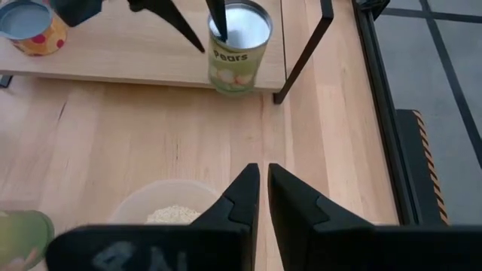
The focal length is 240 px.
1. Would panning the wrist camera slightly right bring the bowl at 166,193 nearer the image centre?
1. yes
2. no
2
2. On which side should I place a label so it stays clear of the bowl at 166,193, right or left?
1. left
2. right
2
